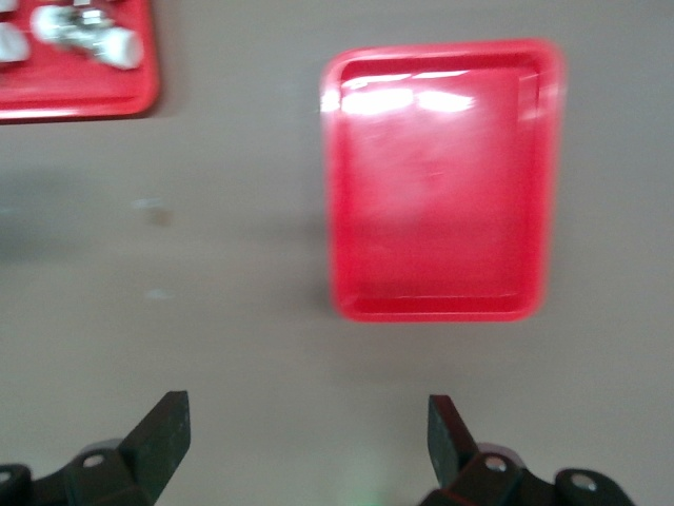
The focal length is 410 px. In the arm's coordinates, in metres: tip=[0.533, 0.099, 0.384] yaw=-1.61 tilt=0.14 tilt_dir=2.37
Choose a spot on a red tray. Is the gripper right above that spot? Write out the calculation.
Red tray: pixel (440, 132)
Where the gripper would land: (355, 235)
Error right in the image ~ 0.105 m
Error up in the image ~ 0.129 m
Image right, in the arm's axes = (cos(yaw), sin(yaw)) = (cos(-1.61), sin(-1.61)) = (-0.039, -0.999)
Image up, in the arm's axes = (-sin(yaw), cos(yaw)) = (0.999, -0.039)
Move = error right * image right + error up * image up = 0.105 * (-0.039, -0.999) + 0.129 * (0.999, -0.039) = (0.125, -0.110) m
Target = tip + move = (0.533, 0.099) + (0.125, -0.110) = (0.658, -0.011) m
Length of the move = sqrt(0.125**2 + (-0.110)**2) = 0.167 m
Lined up (within 0.02 m)? 0.167 >= 0.02, so no
